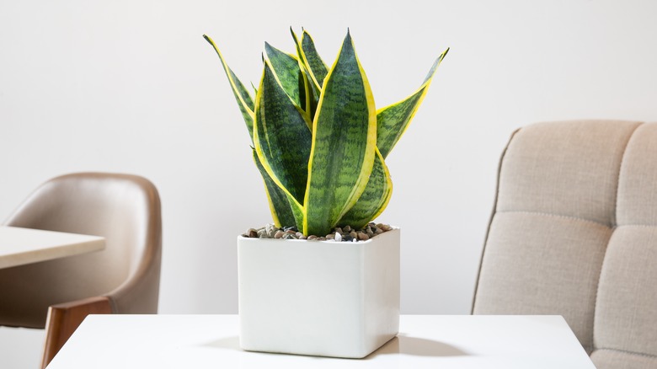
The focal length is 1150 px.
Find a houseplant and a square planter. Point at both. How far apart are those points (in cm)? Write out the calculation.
Houseplant: at (320, 199), depth: about 118.4 cm
Square planter: at (318, 296), depth: about 118.0 cm
Offset across the image: about 9.9 cm
Depth offset = 118.4 - 118.0 = 0.4 cm
Straight-line distance = sqrt(offset across the image^2 + depth offset^2) = sqrt(9.9^2 + 0.4^2) = 9.9 cm
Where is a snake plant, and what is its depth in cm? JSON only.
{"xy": [321, 136], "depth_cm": 115.8}
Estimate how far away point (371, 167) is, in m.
1.168
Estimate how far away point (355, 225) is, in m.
1.244
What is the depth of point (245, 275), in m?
1.205
